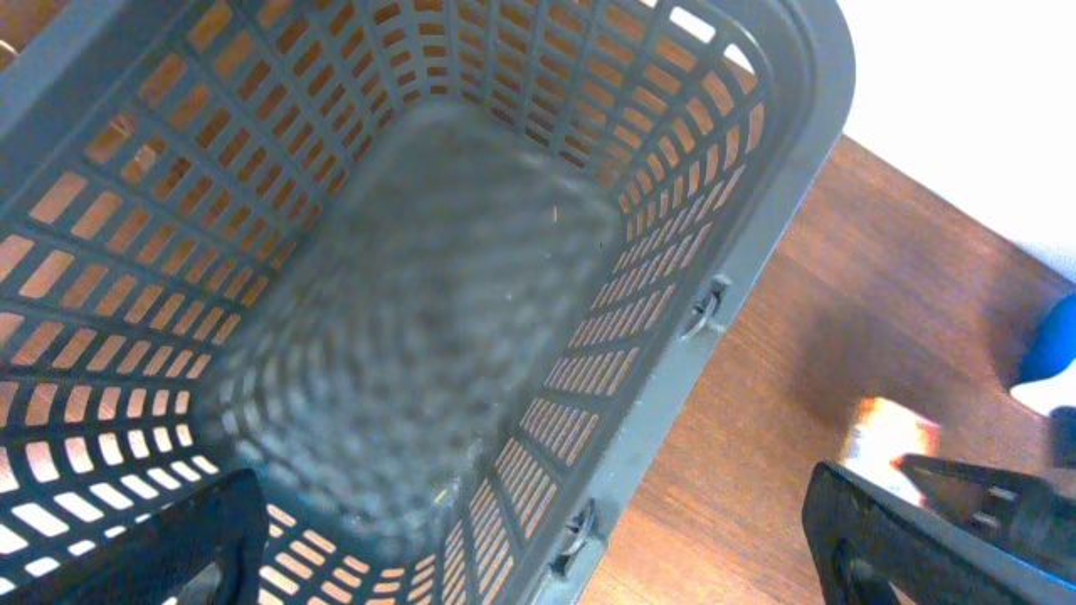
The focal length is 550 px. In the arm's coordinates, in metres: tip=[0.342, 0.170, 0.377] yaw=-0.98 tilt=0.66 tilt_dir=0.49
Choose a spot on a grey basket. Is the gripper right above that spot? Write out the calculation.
Grey basket: pixel (207, 116)
Spot straight below the gripper: (502, 432)
Error right in the picture: about -0.169 m
Error up in the picture: about 0.174 m
Picture right, in the arm's axes = (cos(yaw), sin(yaw)) = (cos(-0.98), sin(-0.98)) = (0.557, -0.830)
Picture up, in the arm's axes = (-sin(yaw), cos(yaw)) = (0.830, 0.557)
Move = error right * picture right + error up * picture up = -0.169 * (0.557, -0.830) + 0.174 * (0.830, 0.557) = (0.050, 0.237) m
Goal = tip + move = (0.342, 0.170) + (0.050, 0.237) = (0.392, 0.407) m
Length of the move = sqrt(0.050^2 + 0.237^2) = 0.242 m
Lined up (within 0.02 m)? 0.242 >= 0.02, so no
